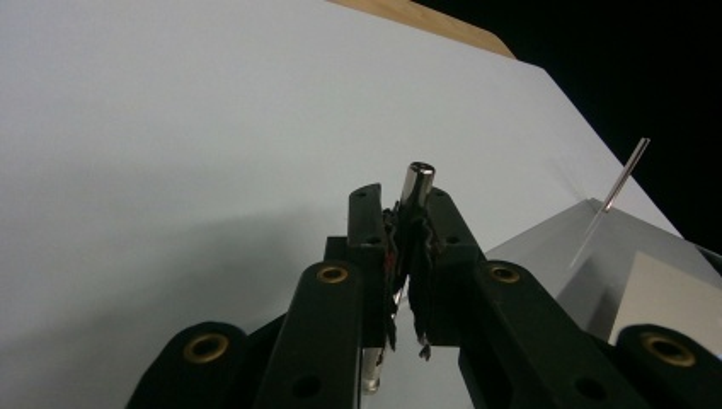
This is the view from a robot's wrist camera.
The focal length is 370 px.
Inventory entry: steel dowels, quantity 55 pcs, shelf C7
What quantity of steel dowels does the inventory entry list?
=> 55 pcs
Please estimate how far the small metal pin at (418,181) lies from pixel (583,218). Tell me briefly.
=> ~10.6 inches
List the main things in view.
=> Black gripper, metal pin, thin rod, pale surface, grey object
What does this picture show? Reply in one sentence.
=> A black robotic gripper holds a shiny metal pin above a pale surface, with another thin rod standing up from a grey object to the right.
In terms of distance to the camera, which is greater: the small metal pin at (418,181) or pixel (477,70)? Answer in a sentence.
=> Pixel (477,70) is the farther one.
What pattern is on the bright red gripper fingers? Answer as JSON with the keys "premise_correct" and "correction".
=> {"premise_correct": false, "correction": "The gripper fingers are black, not bright red."}
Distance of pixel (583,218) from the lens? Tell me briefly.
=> About 11.8 inches from the camera.
